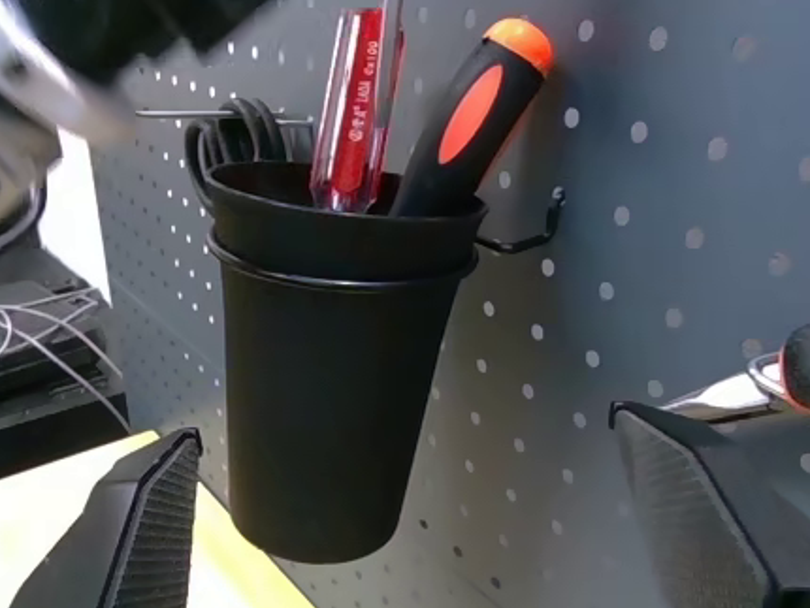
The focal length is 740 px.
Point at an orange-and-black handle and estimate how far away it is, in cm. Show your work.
Location: (500, 78)
Opposite edges: (439, 105), (501, 144)
Size in pixels = sqrt((501 - 439)^2 + (144 - 105)^2) = 73 px
True size ≈ 2.0 cm
Depth = focal length * true size / size in pixels = 740 * 2.0 / 73 = 20.3 cm
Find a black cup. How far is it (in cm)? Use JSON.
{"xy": [336, 300], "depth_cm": 18.7}
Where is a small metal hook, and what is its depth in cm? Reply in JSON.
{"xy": [537, 240], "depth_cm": 23.1}
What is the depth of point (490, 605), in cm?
31.3
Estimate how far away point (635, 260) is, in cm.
21.0
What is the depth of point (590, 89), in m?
0.206
